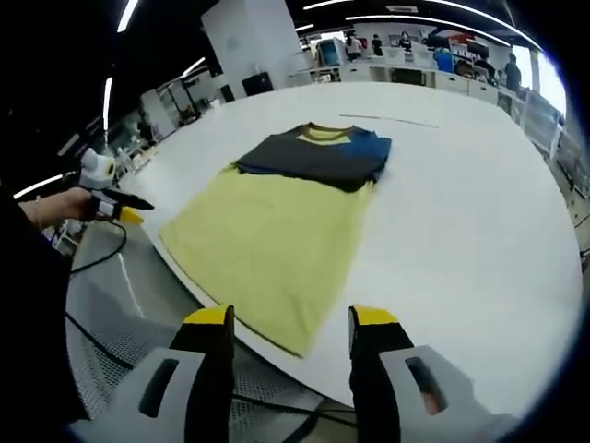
spatial distance the point at [269, 349] to the T-shirt at pixel [277, 221]: 17.1 centimeters
the point at [269, 349] compared to the T-shirt at pixel [277, 221], nearer: the point at [269, 349]
the point at [346, 171] camera depth: 29.7 centimeters
the point at [391, 83] range from camera: 72.0 centimeters
the point at [323, 92] observed depth: 77.3 centimeters
